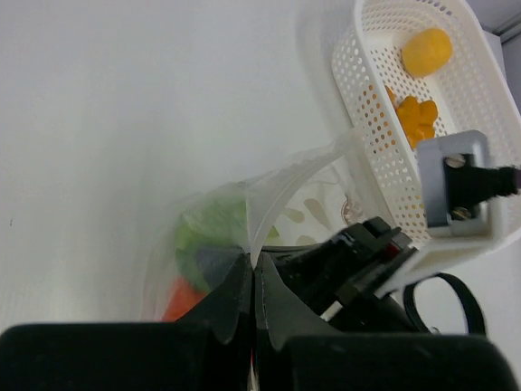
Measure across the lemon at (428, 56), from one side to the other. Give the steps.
Actual size ≈ 5.6 cm
Opposite edges: (418, 35), (435, 69)
Size in pixels = √((435 − 418)² + (69 − 35)²) = 38 px
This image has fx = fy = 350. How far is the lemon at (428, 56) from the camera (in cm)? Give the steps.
Depth = focal length × actual size / size in pixels = 350 × 5.6 / 38 = 51.6 cm
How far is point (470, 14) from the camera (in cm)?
49.0
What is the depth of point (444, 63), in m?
0.507
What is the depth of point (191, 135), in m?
0.382
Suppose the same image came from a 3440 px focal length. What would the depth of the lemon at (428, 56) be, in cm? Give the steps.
Depth = focal length × actual size / size in pixels = 3440 × 5.6 / 38 = 506.9 cm
